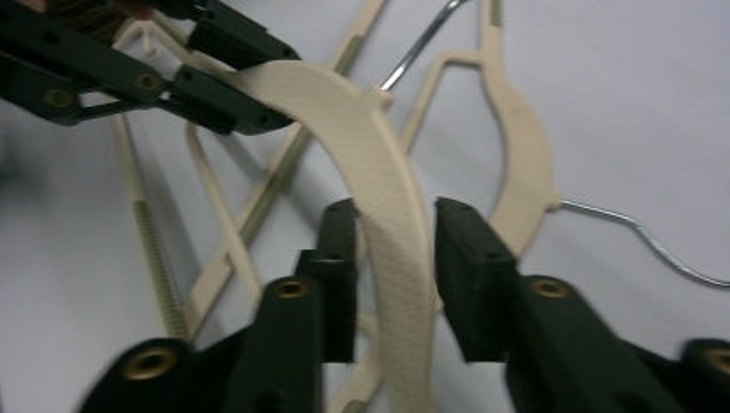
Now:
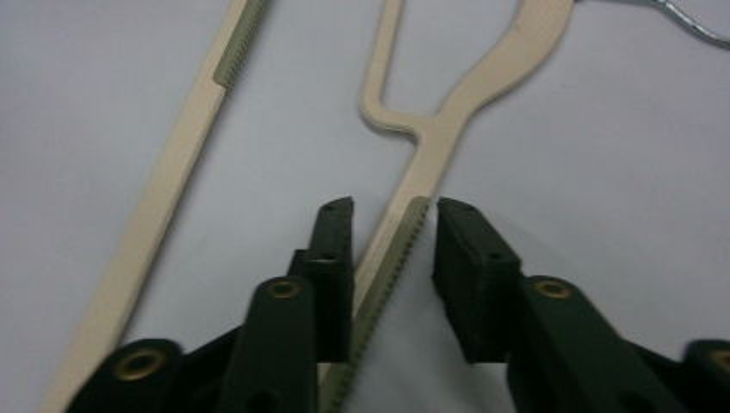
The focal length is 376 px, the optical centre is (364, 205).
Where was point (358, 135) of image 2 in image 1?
hidden
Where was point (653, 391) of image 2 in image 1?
on the gripper
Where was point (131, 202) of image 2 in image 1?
hidden
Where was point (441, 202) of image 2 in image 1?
on the gripper
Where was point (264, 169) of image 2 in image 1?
hidden
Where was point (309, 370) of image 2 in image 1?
on the gripper
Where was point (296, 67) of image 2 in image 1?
hidden
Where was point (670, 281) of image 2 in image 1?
out of view
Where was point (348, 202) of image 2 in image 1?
on the gripper
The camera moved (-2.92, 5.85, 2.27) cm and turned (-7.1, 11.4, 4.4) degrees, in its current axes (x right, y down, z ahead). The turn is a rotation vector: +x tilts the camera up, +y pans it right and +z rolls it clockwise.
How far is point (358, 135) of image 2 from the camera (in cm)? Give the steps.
Same point in image 1: hidden, so can't triangulate
Depth by eye ≈ 12.5 cm
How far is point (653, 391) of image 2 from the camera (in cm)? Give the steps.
Same point in image 1: it moves with the camera, so can't triangulate
Depth by eye ≈ 4.7 cm
